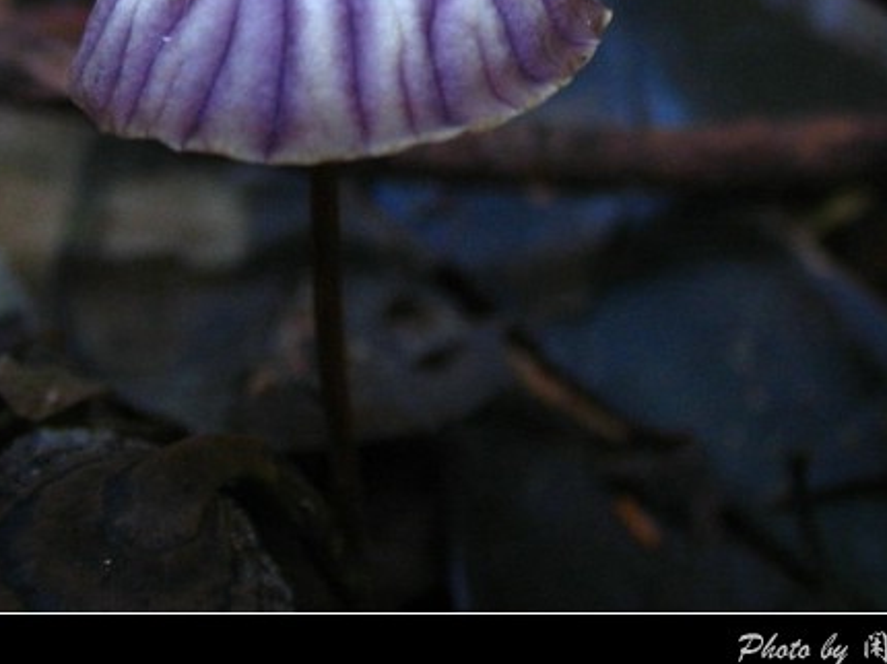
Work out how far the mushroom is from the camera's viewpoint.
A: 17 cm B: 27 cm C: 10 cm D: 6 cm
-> C: 10 cm
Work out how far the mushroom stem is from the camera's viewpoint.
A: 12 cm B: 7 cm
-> A: 12 cm
